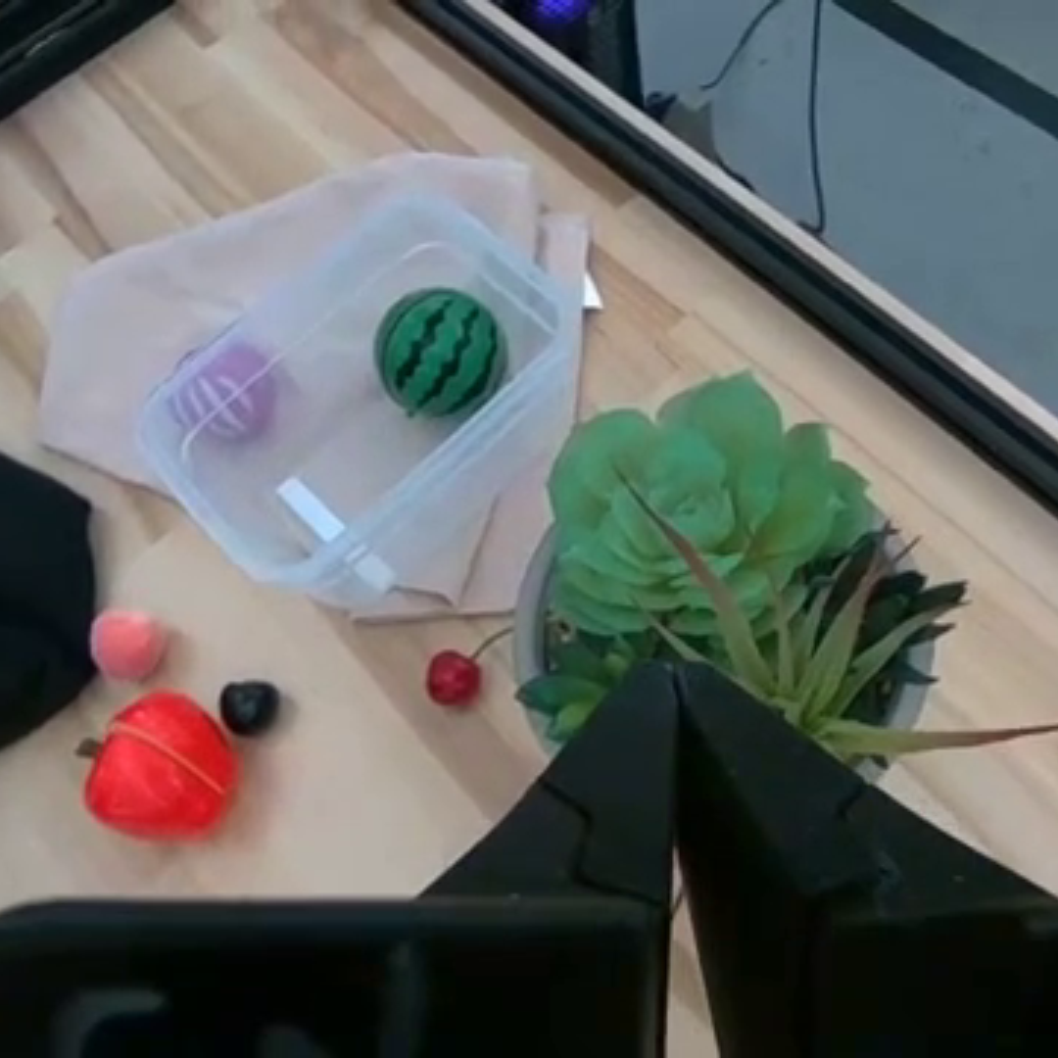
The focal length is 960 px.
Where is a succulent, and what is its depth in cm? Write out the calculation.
Pixel: (736, 480)
Edges: (555, 543), (859, 475)
Span in the image = √((859 - 555)² + (543 - 475)²) = 312 px
True span ≈ 9.1 cm
Distance from the camera = focal length · true span / span in the image = 960 · 9.1 / 312 = 28.0 cm
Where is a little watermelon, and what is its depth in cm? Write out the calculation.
Pixel: (436, 339)
Edges: (377, 352), (504, 352)
Span in the image = 504 - 377 = 127 px
True span ≈ 5.8 cm
Distance from the camera = focal length · true span / span in the image = 960 · 5.8 / 127 = 43.8 cm
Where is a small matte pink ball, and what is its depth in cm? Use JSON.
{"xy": [130, 636], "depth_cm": 42.8}
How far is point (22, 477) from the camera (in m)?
0.476
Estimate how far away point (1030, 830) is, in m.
0.379
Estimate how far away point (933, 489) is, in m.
0.439
